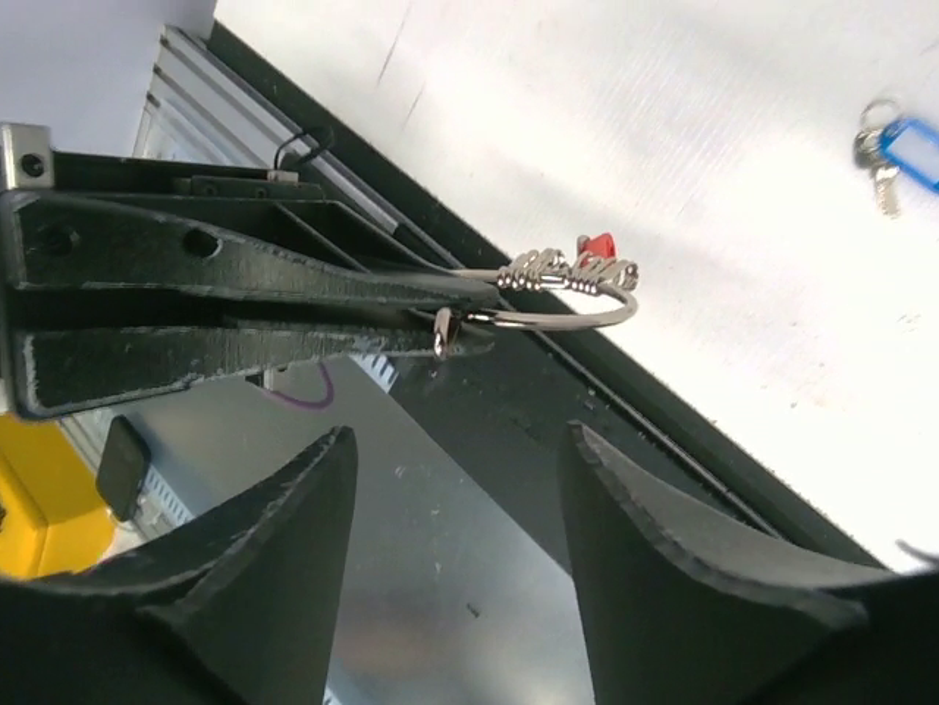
(1) A vertical line starts at the photo's centre and slides sideways. To cross the black strip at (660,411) before reaching a side edge, which way should it slide, right or left?
Solution: Right
(2) Dragging a cursor across the photo from the right edge to the left edge, which would it pass first, the blue-tagged key at (929,157) or the black strip?
Solution: The blue-tagged key
(3) Would someone who claims the blue-tagged key at (929,157) lies right of the image centre be mistaken?
Solution: No
